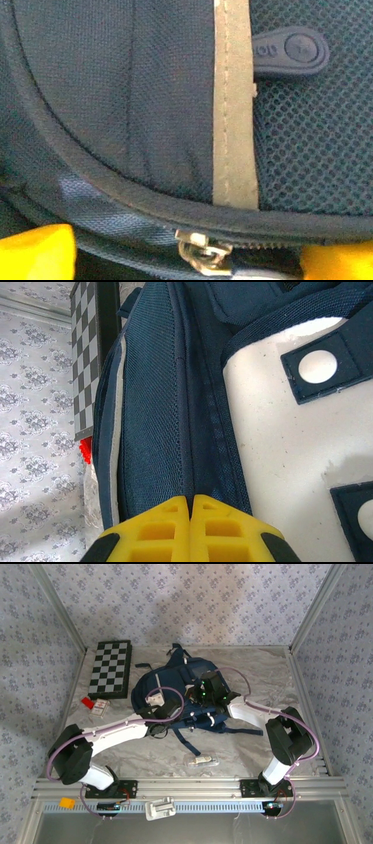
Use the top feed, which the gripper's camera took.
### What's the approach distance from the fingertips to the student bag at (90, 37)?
Approximately 0.9 in

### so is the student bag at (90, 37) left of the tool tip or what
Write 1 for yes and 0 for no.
1

